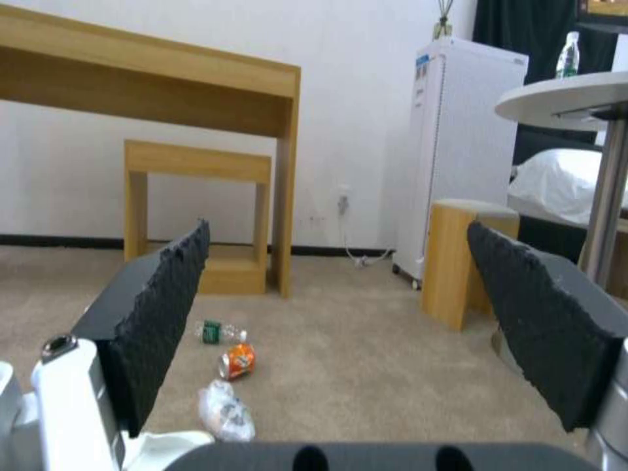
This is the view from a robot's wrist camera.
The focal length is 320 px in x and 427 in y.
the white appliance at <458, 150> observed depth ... 1.7 m
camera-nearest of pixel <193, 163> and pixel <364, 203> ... pixel <193, 163>
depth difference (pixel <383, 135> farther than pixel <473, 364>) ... 1.1 m
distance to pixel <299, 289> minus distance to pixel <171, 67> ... 0.4 m
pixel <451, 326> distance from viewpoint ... 1.4 m
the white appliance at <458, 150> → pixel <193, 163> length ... 1.4 m
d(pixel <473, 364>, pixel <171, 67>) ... 1.4 m
